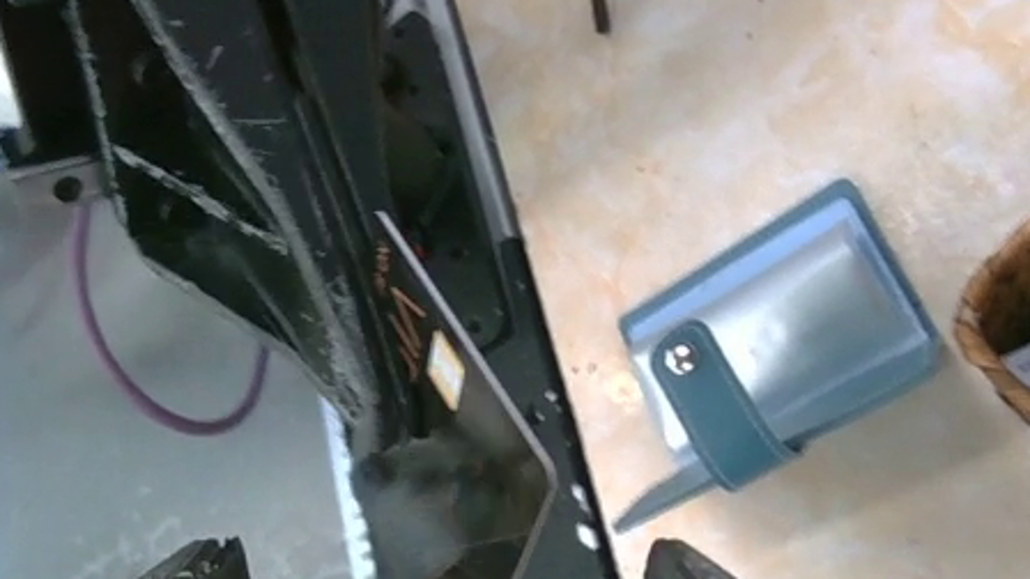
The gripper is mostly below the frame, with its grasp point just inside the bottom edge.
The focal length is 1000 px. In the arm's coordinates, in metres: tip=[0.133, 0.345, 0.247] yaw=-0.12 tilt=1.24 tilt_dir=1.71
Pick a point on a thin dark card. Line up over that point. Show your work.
Thin dark card: pixel (454, 490)
Spot straight below the gripper: (492, 570)
Error right in the image ≈ -0.007 m
Error up in the image ≈ 0.013 m
Image right, in the arm's axes = (cos(yaw), sin(yaw)) = (cos(-0.12), sin(-0.12)) = (0.993, -0.120)
Image up, in the arm's axes = (-sin(yaw), cos(yaw)) = (0.120, 0.993)
Move = error right × image right + error up × image up = -0.007 × (0.993, -0.120) + 0.013 × (0.120, 0.993) = (-0.005, 0.014) m
New position = tip + move = (0.133, 0.345) + (-0.005, 0.014) = (0.128, 0.359) m
Length of the move = √((-0.005)² + 0.014²) = 0.015 m
Lined up before the move (within 0.02 m)? 0.015 < 0.02, so yes
